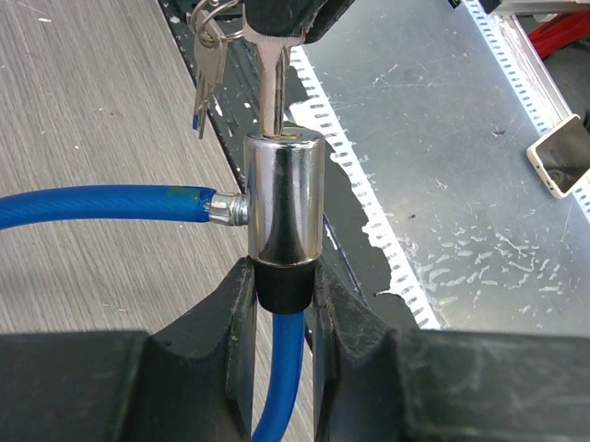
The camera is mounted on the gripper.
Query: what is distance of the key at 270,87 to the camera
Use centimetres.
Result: I'd say 10.8 cm.
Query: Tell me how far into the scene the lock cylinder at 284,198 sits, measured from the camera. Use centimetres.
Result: Its depth is about 11.6 cm.
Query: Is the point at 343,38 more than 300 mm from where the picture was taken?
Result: yes
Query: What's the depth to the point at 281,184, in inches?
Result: It's about 4.5 in away.
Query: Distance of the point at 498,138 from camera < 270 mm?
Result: no
